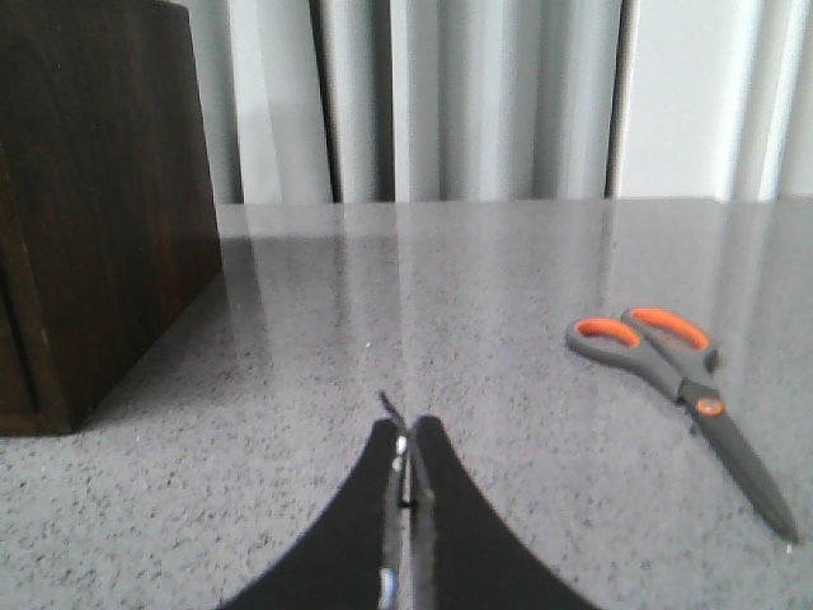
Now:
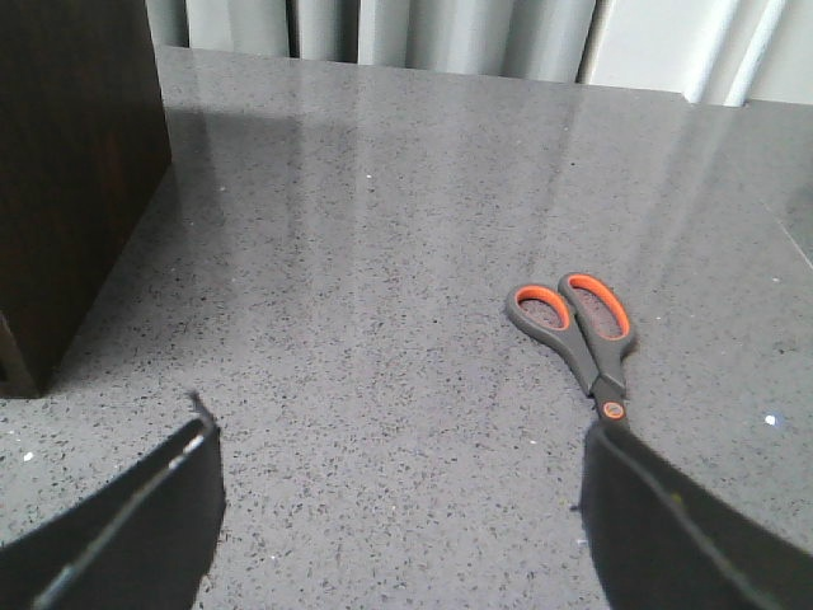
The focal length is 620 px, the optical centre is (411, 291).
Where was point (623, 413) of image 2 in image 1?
[721, 408]
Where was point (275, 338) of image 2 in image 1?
[320, 378]
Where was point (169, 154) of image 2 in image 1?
[220, 259]
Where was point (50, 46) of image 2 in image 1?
[116, 101]
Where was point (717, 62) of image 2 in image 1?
[738, 161]
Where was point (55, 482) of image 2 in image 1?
[76, 501]
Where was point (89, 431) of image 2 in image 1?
[119, 458]
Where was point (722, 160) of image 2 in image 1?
[768, 232]
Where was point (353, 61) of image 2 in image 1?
[391, 201]
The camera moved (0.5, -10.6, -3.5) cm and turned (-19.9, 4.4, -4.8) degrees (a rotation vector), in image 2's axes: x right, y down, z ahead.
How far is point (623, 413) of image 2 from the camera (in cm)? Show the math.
Same point in image 1: (721, 408)
Lens distortion: small
Without the rotation = (721, 408) rotated by (19.9, -4.4, 4.8) degrees = (659, 213)
Parallax in y = 213 - 413 = -200 px
Pixels from centre = 213 - 291 = -78 px
Depth = (focal length * move down - pixels from centre * move ahead) / parallax = (620 * (-10.6) - (-78) * (-3.5)) / (-200) = (-6572 - 273) / (-200) = -6845 / (-200) = 34.2 cm
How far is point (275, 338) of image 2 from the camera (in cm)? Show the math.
Same point in image 1: (320, 378)
Lens distortion: small
Without the rotation = (320, 378) rotated by (19.9, -4.4, 4.8) degrees = (271, 150)
Parallax in y = 150 - 338 = -188 px
Pixels from centre = 150 - 291 = -141 px
Depth = (focal length * move down - pixels from centre * move ahead) / parallax = (620 * (-10.6) - (-141) * (-3.5)) / (-188) = (-6572 - 493.5) / (-188) = -7065.5 / (-188) = 37.6 cm
